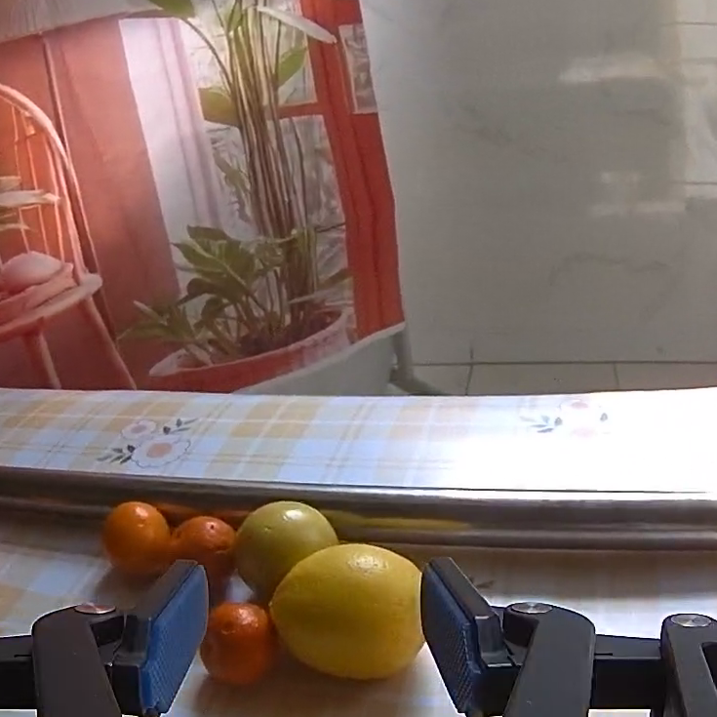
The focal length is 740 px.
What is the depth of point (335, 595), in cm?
27.0
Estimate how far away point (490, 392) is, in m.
1.419
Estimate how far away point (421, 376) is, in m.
1.431
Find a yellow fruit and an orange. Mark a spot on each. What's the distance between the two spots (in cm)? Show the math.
Yellow fruit: pixel (344, 609), depth ≈ 26.7 cm
Orange: pixel (241, 640), depth ≈ 28.4 cm
Gap in the image plane ≈ 4.5 cm
Depth gap = 28.4 - 26.7 = 1.7 cm
Total distance = √(gap in the image plane² + depth gap²) = √(4.5² + 1.7²) = 4.8 cm
